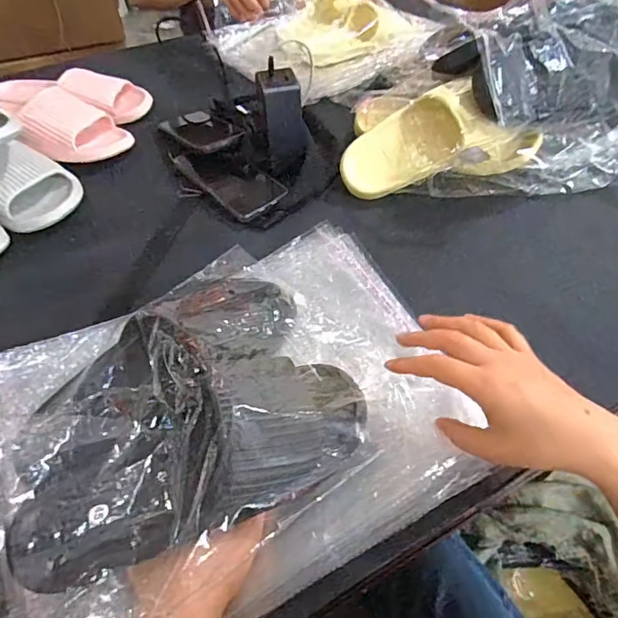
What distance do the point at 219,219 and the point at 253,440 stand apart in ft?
1.219

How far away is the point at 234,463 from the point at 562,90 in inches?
22.34

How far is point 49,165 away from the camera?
0.670 metres

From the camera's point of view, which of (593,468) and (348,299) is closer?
(593,468)

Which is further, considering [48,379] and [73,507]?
[48,379]

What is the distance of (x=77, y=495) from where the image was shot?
352mm

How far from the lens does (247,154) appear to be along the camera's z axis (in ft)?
2.187

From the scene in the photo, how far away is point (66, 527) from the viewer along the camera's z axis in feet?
1.137

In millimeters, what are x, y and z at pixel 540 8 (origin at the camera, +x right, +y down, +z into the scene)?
(266, -345, 550)

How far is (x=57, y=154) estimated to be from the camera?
68.4 cm

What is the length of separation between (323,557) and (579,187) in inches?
22.18

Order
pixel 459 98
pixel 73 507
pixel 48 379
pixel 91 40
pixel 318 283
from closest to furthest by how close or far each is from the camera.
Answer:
1. pixel 73 507
2. pixel 48 379
3. pixel 318 283
4. pixel 459 98
5. pixel 91 40

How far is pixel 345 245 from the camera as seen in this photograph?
553mm

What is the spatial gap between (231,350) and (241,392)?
49 millimetres

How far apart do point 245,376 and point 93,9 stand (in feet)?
7.810

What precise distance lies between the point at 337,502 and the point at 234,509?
108 mm

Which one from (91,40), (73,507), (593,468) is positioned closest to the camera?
(593,468)

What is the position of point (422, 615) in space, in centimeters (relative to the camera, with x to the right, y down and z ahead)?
(13.1, 35.3, 56.7)

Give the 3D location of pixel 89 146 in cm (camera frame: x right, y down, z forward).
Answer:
(-31.5, -23.3, 70.7)

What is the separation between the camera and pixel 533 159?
643 mm

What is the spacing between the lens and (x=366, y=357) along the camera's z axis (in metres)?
0.464

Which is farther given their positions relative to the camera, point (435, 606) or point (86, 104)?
point (86, 104)

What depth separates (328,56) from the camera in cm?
87.4
